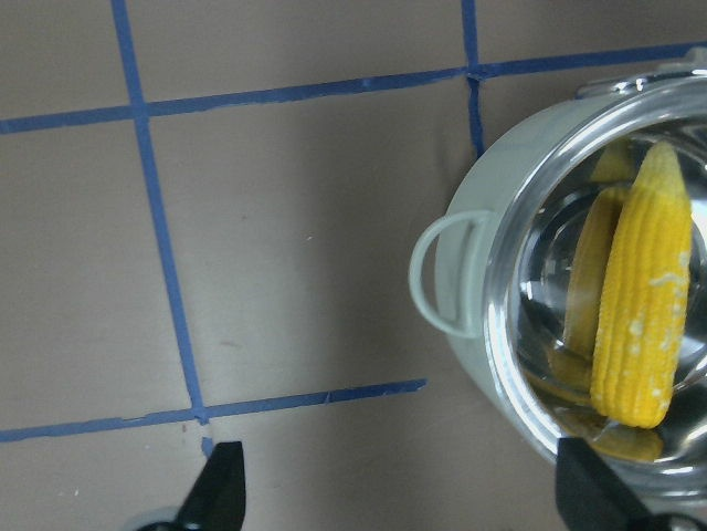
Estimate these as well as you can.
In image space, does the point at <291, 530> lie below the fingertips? yes
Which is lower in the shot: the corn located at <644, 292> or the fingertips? the fingertips
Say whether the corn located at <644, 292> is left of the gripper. no
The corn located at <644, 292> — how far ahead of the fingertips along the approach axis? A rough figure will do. 17 cm
